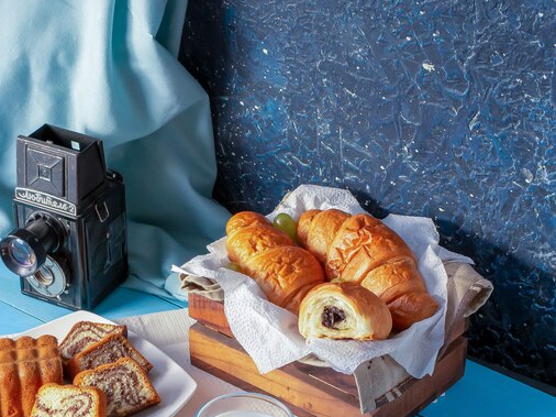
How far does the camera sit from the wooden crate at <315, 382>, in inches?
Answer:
54.6 inches.
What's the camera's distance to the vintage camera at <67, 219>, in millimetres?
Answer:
1516 millimetres.
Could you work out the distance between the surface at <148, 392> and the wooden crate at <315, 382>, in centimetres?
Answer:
14.3 centimetres.
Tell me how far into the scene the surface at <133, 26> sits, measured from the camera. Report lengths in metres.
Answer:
1.564 metres.
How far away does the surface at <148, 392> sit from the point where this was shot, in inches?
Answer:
55.1 inches.
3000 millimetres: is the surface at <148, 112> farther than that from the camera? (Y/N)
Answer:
N.
